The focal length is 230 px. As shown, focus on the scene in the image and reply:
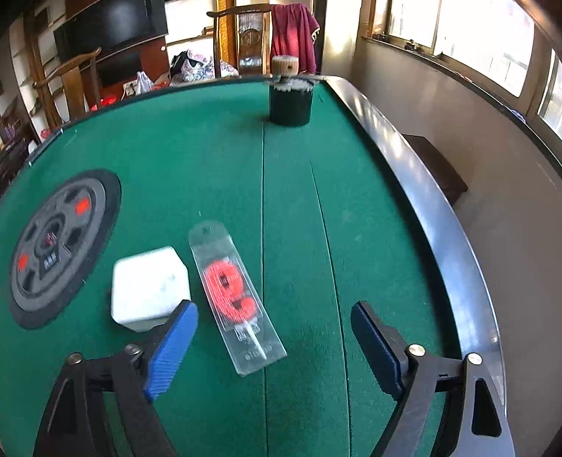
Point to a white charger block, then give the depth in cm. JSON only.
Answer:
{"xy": [150, 289], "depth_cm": 11.9}

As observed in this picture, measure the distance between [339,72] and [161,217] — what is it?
5.887 ft

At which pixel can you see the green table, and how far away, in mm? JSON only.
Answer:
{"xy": [369, 226], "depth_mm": 186}

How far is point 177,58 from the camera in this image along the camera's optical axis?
1.256 meters

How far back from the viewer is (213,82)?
41.1cm

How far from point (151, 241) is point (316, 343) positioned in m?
0.152

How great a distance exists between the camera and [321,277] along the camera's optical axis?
0.514 ft

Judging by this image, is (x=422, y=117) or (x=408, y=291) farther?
(x=422, y=117)

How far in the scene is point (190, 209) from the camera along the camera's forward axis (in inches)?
7.57

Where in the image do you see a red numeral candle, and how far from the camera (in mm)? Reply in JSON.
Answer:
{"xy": [235, 300], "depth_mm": 130}

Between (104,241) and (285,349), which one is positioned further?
(104,241)

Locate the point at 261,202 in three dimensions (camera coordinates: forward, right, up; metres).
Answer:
(0.199, -0.018, 0.023)

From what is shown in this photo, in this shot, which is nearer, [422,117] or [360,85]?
[422,117]

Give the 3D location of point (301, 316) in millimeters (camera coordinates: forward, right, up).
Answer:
(139, 13, -57)

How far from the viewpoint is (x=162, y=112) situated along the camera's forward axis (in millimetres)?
335

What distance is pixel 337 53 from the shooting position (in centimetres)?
127.6

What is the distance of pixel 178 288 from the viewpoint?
4.82 inches

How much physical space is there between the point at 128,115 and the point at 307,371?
52.1 cm

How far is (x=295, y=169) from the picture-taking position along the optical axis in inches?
8.96

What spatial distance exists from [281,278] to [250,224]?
0.053m
